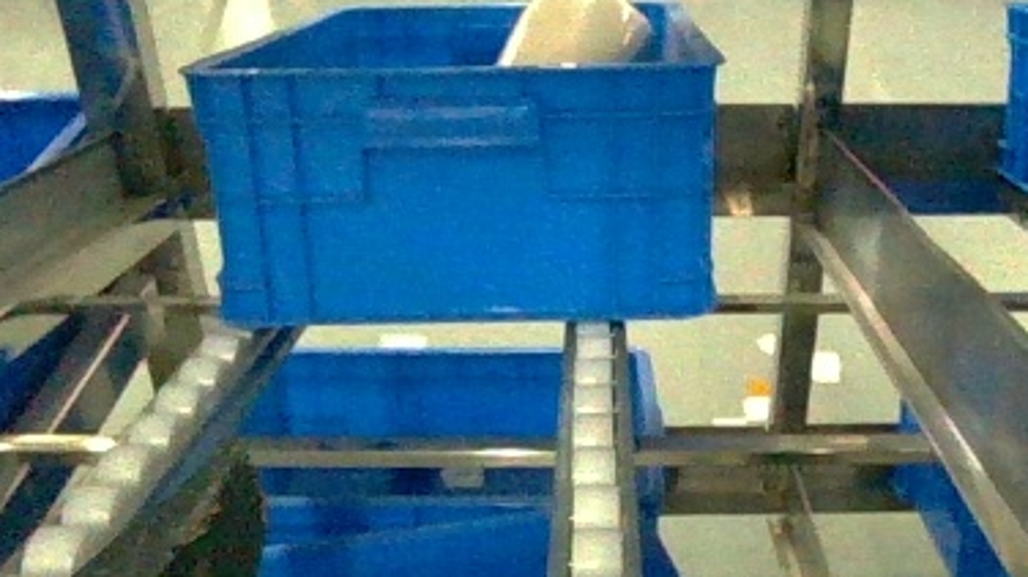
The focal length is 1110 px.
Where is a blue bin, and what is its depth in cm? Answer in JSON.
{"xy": [400, 176], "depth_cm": 65.4}
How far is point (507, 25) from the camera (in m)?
1.024
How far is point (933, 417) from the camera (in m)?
0.671
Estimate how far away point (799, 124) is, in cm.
106.3
